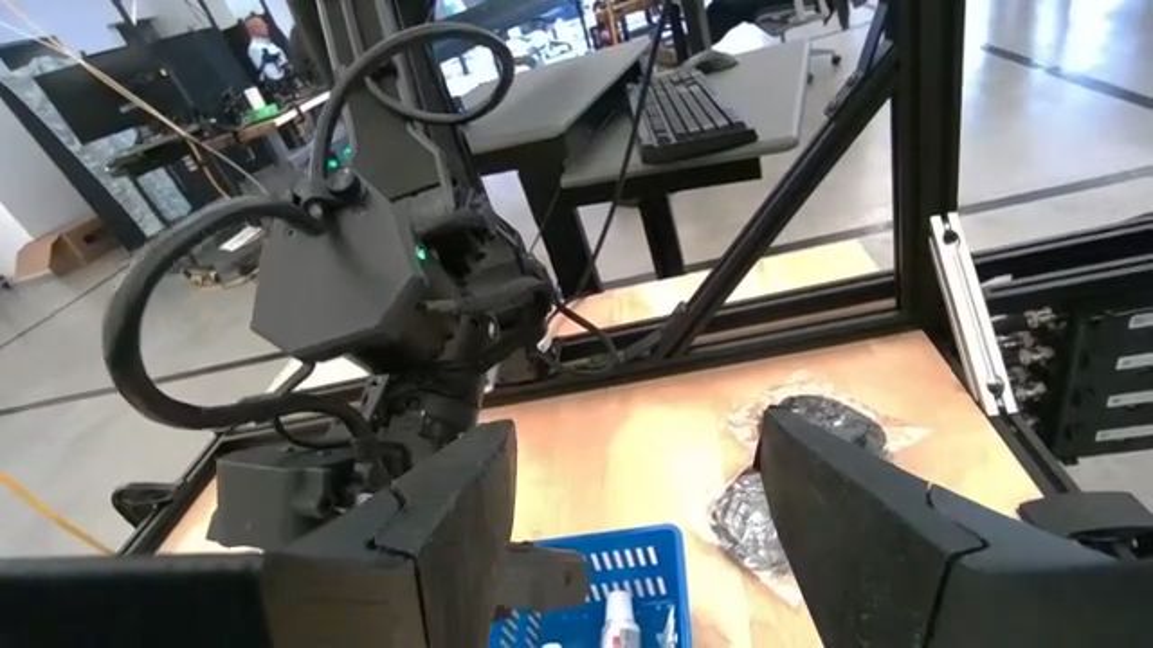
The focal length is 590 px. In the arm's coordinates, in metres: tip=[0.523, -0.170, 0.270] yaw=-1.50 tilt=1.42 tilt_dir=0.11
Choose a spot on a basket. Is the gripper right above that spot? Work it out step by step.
Basket: at (635, 557)
Spot straight below the gripper: below the picture
Offset right in the picture: about -0.034 m
Offset up in the picture: about 0.154 m
Picture right, in the arm's axes = (cos(yaw), sin(yaw)) = (cos(-1.50), sin(-1.50)) = (0.071, -0.997)
Picture up, in the arm's axes = (-sin(yaw), cos(yaw)) = (0.997, 0.071)
Move = offset right * picture right + offset up * picture up = -0.034 * (0.071, -0.997) + 0.154 * (0.997, 0.071) = (0.151, 0.045) m
Target = tip + move = (0.523, -0.170) + (0.151, 0.045) = (0.674, -0.125) m
Distance to move = sqrt(0.151^2 + 0.045^2) = 0.158 m
Lined up (within 0.02 m)? 0.158 >= 0.02, so no
